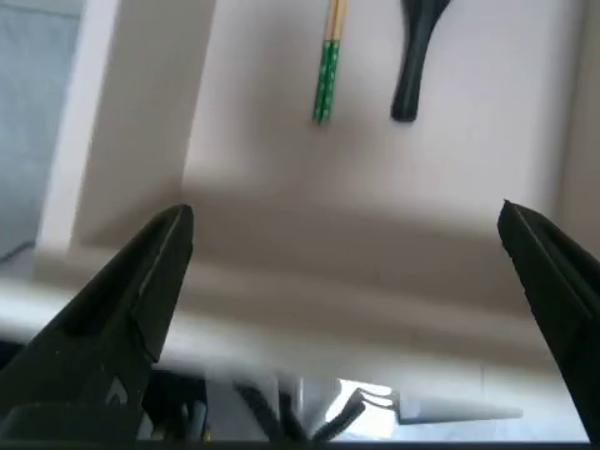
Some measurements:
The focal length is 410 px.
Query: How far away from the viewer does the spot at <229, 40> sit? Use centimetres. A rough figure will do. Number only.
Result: 38
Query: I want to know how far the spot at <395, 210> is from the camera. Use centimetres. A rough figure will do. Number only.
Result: 36
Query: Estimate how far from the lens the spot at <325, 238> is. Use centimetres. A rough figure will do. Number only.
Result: 36
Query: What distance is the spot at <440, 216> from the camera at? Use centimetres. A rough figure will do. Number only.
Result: 36
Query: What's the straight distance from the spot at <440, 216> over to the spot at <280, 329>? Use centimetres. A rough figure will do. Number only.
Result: 21
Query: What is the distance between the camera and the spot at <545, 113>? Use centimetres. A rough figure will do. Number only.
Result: 36
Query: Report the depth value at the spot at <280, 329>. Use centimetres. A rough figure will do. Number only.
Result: 21
